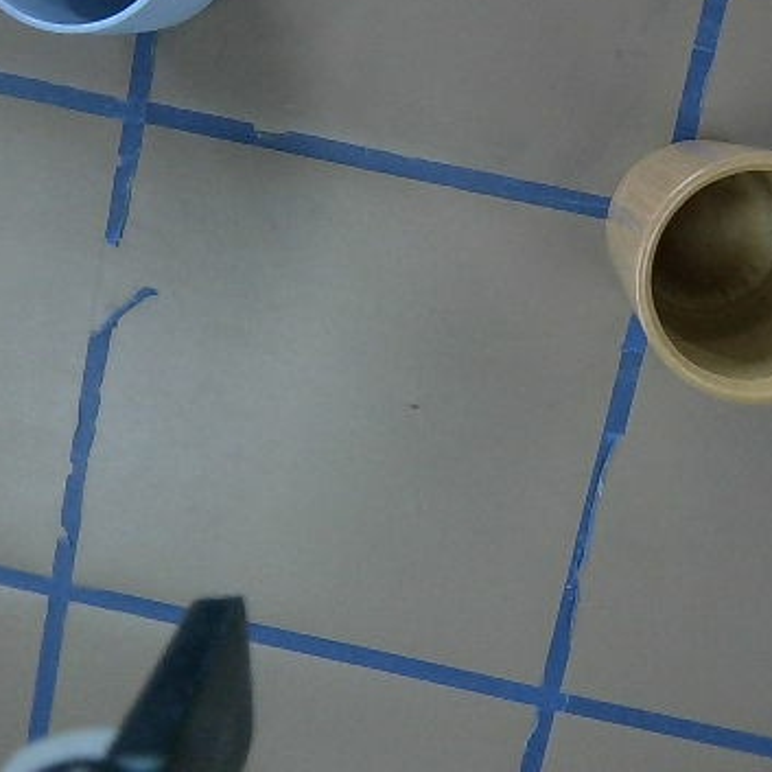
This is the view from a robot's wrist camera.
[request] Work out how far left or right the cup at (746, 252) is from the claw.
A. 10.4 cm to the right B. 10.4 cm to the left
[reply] A
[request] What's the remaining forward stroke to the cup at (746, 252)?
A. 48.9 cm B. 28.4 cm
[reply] B
